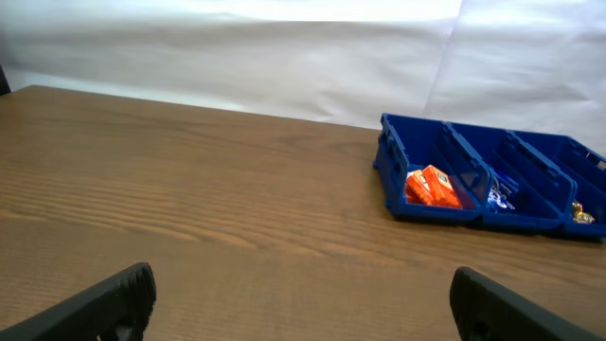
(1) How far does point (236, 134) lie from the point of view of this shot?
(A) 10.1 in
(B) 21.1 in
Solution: B
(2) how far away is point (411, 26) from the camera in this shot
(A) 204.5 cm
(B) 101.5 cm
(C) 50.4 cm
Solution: C
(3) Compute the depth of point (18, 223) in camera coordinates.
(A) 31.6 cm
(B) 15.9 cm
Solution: A
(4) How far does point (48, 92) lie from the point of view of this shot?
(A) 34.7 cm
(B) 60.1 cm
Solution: B
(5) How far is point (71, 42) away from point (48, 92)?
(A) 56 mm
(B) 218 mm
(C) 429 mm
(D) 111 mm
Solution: D
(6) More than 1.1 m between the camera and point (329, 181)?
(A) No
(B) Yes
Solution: A
